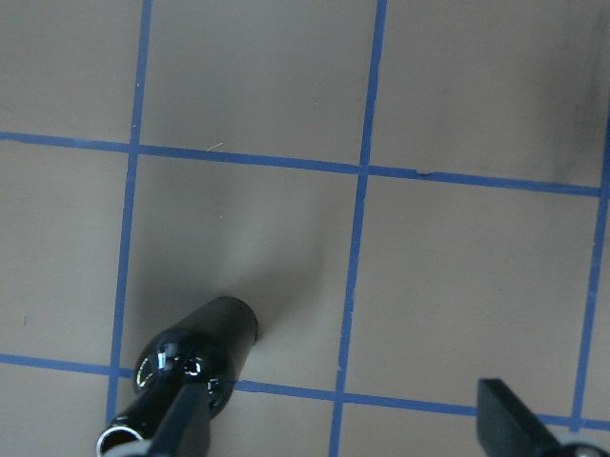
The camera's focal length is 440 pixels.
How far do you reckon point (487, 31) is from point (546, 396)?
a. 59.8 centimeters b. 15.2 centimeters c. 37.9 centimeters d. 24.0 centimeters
c. 37.9 centimeters
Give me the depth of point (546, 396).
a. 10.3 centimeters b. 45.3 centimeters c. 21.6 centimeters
b. 45.3 centimeters
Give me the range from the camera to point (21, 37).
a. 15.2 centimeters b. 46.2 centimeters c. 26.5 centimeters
b. 46.2 centimeters
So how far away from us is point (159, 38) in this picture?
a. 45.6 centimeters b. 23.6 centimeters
a. 45.6 centimeters
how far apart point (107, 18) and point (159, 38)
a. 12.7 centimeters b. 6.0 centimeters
b. 6.0 centimeters
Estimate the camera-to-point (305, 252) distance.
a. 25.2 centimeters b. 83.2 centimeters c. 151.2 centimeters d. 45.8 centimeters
d. 45.8 centimeters
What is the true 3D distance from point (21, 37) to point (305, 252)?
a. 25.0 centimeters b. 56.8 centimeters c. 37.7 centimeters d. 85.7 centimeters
c. 37.7 centimeters
